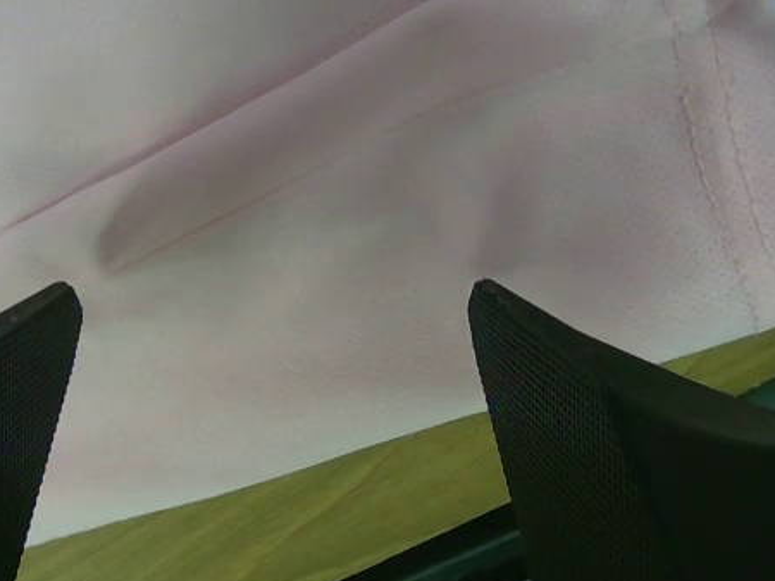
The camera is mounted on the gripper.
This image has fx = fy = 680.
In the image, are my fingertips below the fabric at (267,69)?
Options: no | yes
yes
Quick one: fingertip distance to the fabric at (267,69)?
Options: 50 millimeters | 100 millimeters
50 millimeters
